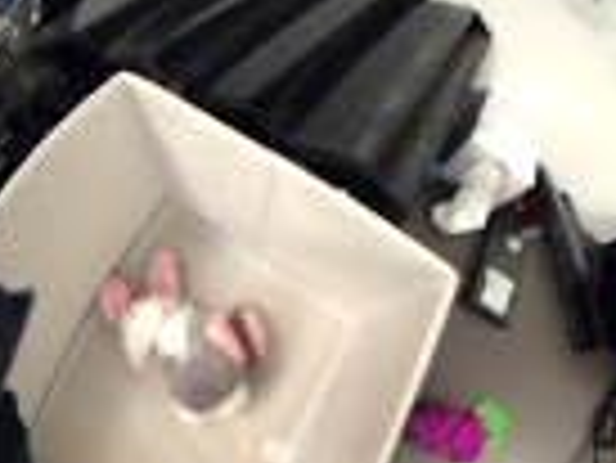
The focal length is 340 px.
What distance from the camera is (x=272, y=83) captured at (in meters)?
0.26

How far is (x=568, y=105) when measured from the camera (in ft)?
1.34

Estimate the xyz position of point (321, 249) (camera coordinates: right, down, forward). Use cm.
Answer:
(1.0, 1.4, 27.4)

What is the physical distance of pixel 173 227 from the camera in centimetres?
36.5

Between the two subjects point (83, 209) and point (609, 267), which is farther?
point (609, 267)

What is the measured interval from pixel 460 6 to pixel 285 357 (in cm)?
49.0

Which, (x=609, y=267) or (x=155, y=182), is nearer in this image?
(x=155, y=182)

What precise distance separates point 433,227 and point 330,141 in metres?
0.31

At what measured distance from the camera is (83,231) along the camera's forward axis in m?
0.24

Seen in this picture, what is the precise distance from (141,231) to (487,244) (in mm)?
469

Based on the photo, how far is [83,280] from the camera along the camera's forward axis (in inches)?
10.71

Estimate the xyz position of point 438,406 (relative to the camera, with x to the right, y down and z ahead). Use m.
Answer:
(0.143, 0.202, 0.337)

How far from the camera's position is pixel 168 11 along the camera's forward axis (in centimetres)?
29.2

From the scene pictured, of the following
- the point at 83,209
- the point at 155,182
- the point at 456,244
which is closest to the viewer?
the point at 83,209

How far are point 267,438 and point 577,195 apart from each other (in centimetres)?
64.8

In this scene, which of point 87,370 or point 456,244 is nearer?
point 87,370

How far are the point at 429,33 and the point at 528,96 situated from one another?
0.759ft

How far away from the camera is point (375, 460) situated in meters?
0.16

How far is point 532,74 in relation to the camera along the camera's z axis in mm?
408

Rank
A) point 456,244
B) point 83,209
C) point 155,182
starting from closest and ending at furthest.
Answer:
point 83,209 → point 155,182 → point 456,244

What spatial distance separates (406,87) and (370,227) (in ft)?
0.47

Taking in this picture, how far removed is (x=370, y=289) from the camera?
0.29 metres

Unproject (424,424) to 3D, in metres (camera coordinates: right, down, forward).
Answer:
(0.121, 0.213, 0.320)
